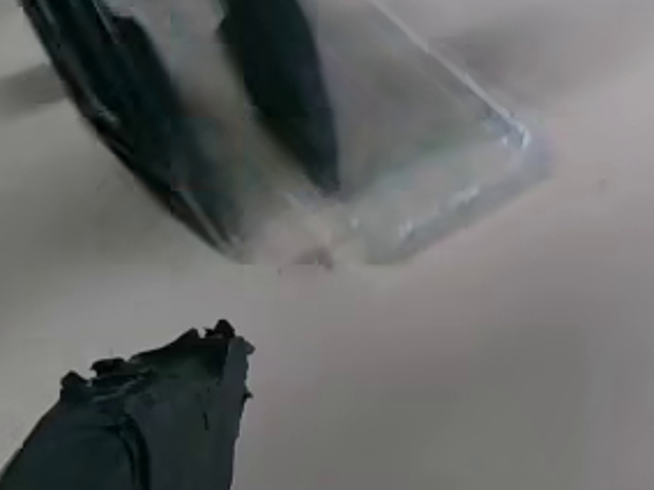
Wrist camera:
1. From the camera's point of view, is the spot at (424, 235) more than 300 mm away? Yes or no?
No.
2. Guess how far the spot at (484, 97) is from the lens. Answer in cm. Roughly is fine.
24 cm.
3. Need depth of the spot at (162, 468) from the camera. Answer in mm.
77 mm.
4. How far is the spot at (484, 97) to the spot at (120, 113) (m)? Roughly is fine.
0.09 m.
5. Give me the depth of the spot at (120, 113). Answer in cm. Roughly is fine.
20 cm.
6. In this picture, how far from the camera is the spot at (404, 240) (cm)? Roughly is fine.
21 cm.
